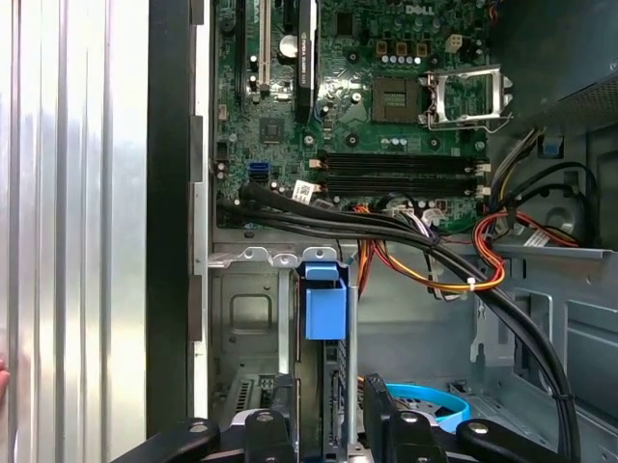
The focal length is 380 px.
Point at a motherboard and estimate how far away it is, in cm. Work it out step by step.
Position in the image: (324, 92)
Edges: (216, 107), (476, 115)
Size in the image = √((476 - 216)² + (115 - 107)²) = 260 px
Physical size ≈ 23.1 cm
Depth = focal length · physical size / size in the image = 380 · 23.1 / 260 = 33.8 cm
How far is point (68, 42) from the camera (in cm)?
33.8
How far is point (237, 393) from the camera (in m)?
0.308
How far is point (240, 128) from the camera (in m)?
0.331
